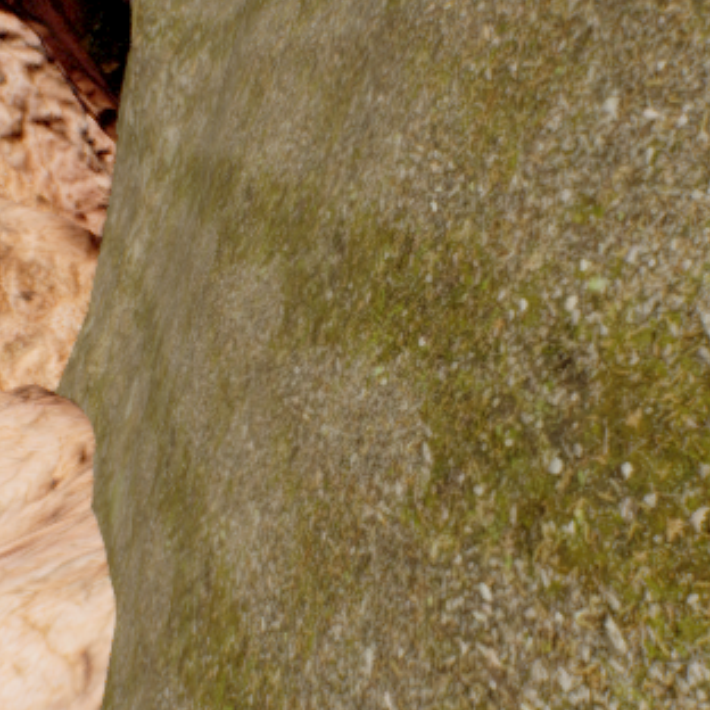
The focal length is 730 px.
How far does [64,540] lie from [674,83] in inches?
530

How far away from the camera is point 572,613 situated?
2924mm

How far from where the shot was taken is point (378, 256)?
5211 mm

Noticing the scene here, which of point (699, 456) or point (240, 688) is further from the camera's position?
point (240, 688)

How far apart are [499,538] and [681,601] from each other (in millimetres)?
952

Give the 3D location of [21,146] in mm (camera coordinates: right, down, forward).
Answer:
(-26479, -16580, 57764)

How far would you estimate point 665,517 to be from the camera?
267 centimetres

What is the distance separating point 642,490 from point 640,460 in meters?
0.12

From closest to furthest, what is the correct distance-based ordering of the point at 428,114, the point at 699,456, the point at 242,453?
the point at 699,456 < the point at 428,114 < the point at 242,453

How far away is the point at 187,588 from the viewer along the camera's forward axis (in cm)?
677

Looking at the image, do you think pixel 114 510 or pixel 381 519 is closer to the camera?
pixel 381 519

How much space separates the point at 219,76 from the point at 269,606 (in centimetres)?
1347

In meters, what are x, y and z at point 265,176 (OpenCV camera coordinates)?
(-1.02, -2.04, 8.28)

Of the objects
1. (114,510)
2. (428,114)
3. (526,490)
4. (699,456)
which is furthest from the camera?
(114,510)

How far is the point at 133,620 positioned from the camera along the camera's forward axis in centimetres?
869

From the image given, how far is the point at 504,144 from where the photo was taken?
418 cm

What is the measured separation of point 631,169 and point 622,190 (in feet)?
0.32

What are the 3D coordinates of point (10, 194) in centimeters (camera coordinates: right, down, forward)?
(-2837, -1325, 5990)

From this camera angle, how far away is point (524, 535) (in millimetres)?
3256

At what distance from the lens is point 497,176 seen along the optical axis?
416 cm

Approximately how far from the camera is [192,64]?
18.4 m

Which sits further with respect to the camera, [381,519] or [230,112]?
[230,112]

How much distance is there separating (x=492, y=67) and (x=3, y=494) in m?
15.7
